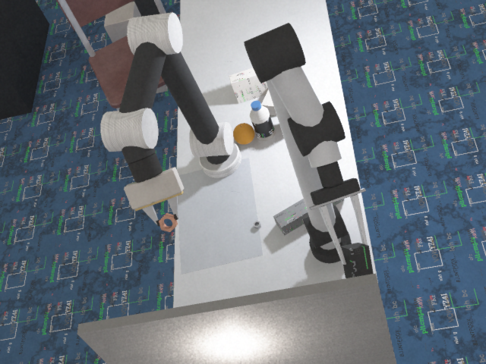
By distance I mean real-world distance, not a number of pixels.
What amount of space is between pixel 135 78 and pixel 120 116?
0.097 m

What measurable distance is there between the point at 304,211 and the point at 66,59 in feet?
8.619

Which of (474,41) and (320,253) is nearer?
(320,253)

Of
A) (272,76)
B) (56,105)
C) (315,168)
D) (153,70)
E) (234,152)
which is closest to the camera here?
(272,76)

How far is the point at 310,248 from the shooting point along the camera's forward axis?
6.029 feet

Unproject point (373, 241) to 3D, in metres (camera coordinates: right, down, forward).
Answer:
(0.524, 0.238, 2.829)

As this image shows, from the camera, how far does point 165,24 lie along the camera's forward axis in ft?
5.404

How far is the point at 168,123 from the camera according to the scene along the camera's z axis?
11.663 ft

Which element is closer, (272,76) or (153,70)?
(272,76)

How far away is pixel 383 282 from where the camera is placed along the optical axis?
8.883ft

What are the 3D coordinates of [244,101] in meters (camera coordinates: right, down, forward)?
(0.004, -0.260, 2.275)

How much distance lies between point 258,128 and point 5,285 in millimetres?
1676

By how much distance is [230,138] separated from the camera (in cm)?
206.8

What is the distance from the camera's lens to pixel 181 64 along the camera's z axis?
176.5 cm

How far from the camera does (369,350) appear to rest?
56.04 inches

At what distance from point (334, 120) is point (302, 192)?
0.321 meters

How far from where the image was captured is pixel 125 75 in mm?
3141

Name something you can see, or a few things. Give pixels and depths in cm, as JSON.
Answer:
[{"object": "bottle", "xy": [261, 121], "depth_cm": 208.5}]
